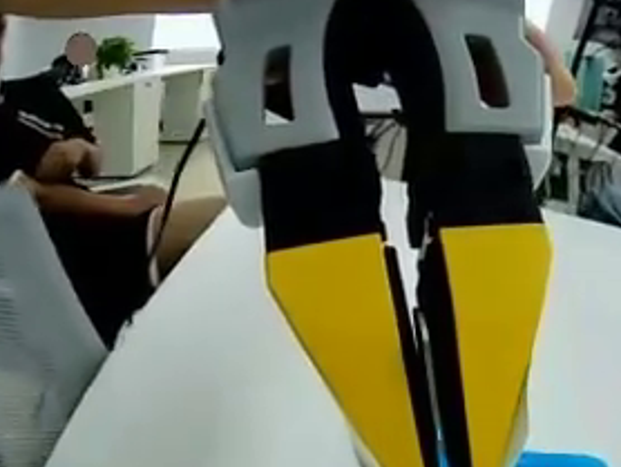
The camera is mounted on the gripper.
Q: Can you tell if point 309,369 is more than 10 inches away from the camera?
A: yes
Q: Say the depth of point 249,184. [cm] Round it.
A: ~10 centimeters
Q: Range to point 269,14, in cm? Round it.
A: ~12 centimeters
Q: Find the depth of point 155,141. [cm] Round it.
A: ~355 centimeters
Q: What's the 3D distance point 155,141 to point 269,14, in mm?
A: ~3719 millimeters
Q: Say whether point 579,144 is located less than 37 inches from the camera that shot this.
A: no
